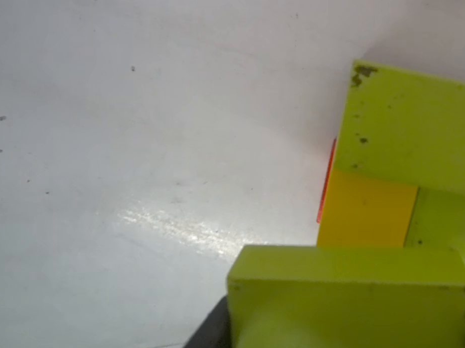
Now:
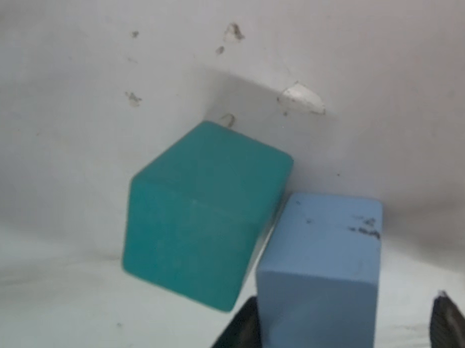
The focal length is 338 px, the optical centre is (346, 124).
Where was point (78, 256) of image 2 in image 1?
out of view
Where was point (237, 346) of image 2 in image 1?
on the gripper
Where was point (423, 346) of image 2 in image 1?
out of view
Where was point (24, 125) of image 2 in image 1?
out of view
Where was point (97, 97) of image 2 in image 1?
out of view
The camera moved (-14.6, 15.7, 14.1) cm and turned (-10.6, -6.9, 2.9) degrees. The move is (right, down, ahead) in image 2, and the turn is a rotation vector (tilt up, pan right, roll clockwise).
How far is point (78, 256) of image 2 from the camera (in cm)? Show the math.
Match in image 1: out of view, so can't triangulate
Estimated depth ≈ 13.0 cm
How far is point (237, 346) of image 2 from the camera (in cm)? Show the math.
Match in image 1: it moves with the camera, so can't triangulate
Estimated depth ≈ 7.4 cm
